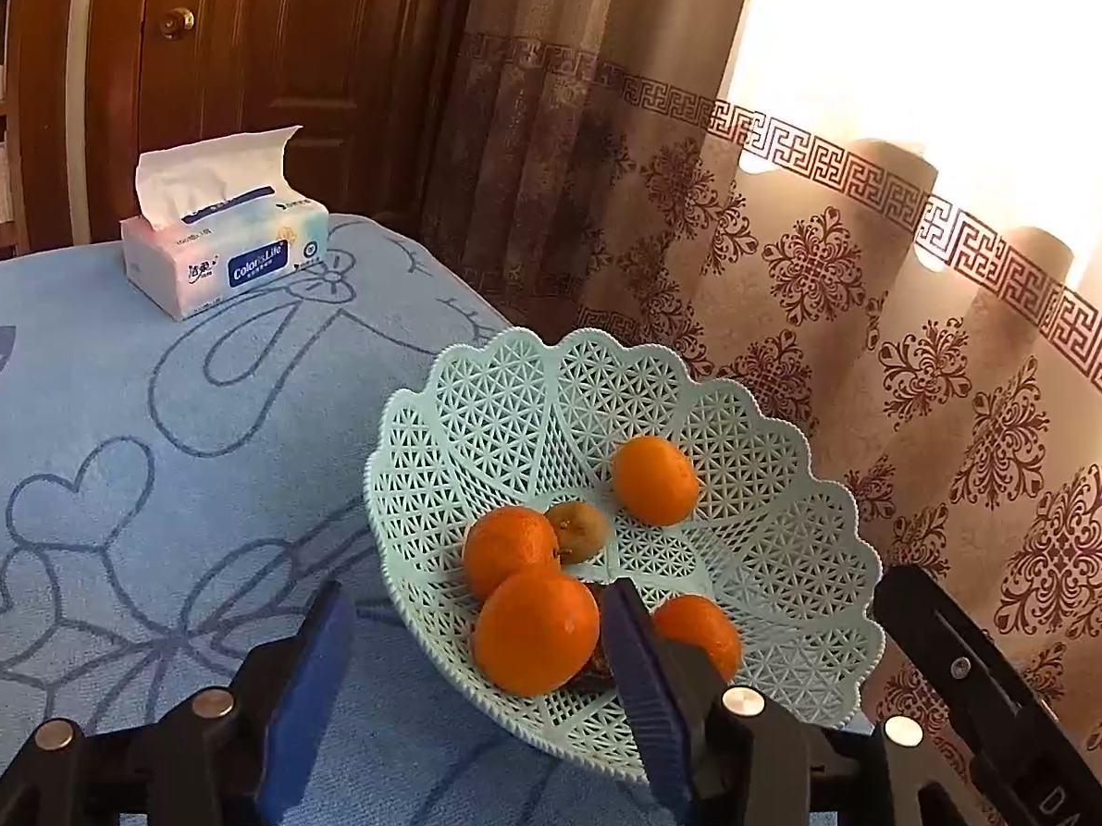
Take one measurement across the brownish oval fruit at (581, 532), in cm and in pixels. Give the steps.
Actual size ≈ 2.4 cm
Opposite edges: (571, 502), (590, 558)
Size in pixels = √((590 − 571)² + (558 − 502)²) = 59 px
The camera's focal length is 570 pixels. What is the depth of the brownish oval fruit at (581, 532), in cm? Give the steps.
Distance = focal length × actual size ÷ size in pixels = 570 × 2.4 ÷ 59 = 23.2 cm
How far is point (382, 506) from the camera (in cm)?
18.7
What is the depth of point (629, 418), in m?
0.289
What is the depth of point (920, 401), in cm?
42.5
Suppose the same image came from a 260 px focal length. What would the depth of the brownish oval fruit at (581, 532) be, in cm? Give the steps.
Distance = focal length × actual size ÷ size in pixels = 260 × 2.4 ÷ 59 = 10.6 cm
